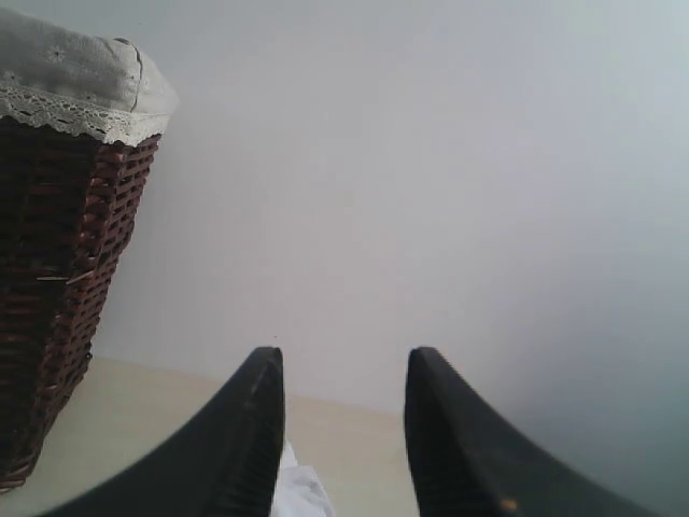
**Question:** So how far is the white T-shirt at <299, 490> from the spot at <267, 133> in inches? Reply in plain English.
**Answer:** A straight line from the white T-shirt at <299, 490> to the spot at <267, 133> would be 15.8 inches long.

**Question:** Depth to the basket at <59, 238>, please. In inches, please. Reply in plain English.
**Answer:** Along the camera's viewing axis, the basket at <59, 238> is 15.6 inches out.

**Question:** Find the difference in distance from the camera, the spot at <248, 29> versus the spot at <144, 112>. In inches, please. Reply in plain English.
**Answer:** The offset in depth of the spot at <248, 29> relative to the spot at <144, 112> is 7.8 inches.

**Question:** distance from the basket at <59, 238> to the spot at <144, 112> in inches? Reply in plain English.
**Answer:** The actual distance between the basket at <59, 238> and the spot at <144, 112> is close to 4.4 inches.

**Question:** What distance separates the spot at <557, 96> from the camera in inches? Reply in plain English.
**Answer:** The z-distance from the camera to the spot at <557, 96> is 26.5 inches.

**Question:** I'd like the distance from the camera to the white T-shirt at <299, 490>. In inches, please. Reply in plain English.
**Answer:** The camera is separated from the white T-shirt at <299, 490> by 22.0 inches.

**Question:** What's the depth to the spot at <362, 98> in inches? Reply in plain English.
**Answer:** The range from the camera to the spot at <362, 98> is 25.3 inches.

